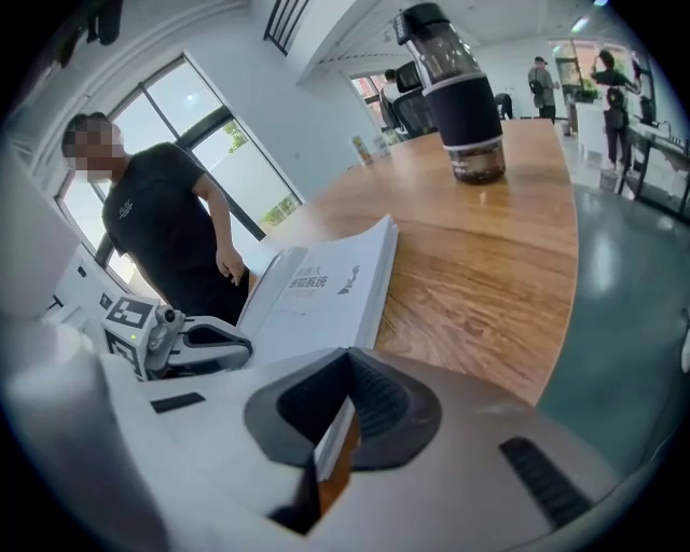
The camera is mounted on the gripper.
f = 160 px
How far into the scene is point column 262, row 264, counting from the camera? Measure in cm. Answer in a sentence.
The camera is 48.2 centimeters from point column 262, row 264.
checking depth order, point column 372, row 248 or point column 463, row 274 nearer the camera? Answer in a sentence.
The nearer one is point column 463, row 274.
How far apart, point to point, are point column 352, row 305 and point column 372, row 248? Measure in cm. Tell me briefly.
Looks like 7.6 centimeters.
Depth of point column 330, row 140 from the viewer? Measure in cm. Tell me briefly.
Looks like 254.0 centimeters.
